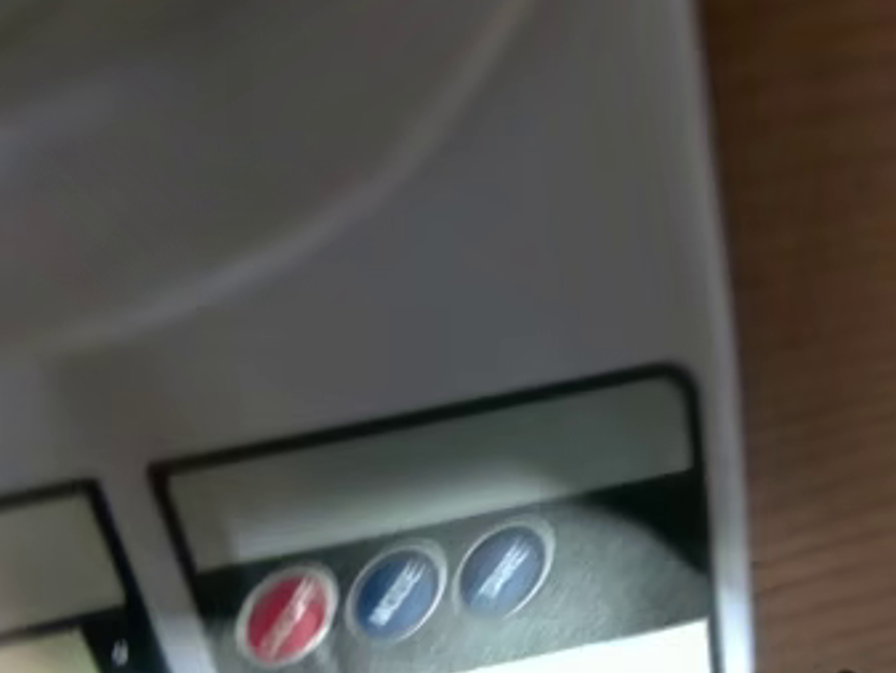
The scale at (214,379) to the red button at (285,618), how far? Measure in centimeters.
It comes to 3.2 cm.
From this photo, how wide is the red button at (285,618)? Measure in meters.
About 0.012 m.
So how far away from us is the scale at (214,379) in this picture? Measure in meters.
Close to 0.100 m.
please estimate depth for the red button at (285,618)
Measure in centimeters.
Depth: 11.2 cm.
